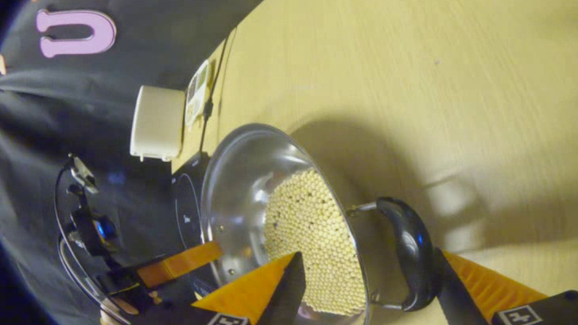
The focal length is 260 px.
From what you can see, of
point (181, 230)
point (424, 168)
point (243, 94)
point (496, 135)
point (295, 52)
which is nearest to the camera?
point (496, 135)

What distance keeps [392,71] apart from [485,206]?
157 millimetres

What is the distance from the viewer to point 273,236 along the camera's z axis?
1.104 feet

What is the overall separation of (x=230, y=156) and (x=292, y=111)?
10.0cm

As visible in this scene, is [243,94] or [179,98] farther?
[179,98]

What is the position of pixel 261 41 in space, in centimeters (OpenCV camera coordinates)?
(-6.3, -24.3, 41.7)

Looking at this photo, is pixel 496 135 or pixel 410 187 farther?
pixel 410 187

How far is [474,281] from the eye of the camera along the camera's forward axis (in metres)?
0.078

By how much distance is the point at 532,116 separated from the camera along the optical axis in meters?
0.110

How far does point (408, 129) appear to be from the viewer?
0.193 meters

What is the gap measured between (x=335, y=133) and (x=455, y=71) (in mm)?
137

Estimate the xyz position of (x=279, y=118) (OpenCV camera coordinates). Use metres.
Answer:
(-0.015, -0.068, 0.344)

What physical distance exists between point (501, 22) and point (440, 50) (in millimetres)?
63

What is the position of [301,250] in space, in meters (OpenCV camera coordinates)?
(0.010, 0.120, 0.292)

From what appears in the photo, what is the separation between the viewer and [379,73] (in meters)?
0.218

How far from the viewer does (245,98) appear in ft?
1.424

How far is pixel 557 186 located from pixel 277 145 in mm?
255

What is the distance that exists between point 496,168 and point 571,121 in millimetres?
70

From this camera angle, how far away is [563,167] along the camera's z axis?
9.1cm

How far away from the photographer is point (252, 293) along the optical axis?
10.1cm

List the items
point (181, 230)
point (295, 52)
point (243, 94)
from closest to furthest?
point (295, 52) → point (243, 94) → point (181, 230)

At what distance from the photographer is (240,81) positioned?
0.460m

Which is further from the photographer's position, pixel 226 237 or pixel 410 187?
pixel 226 237
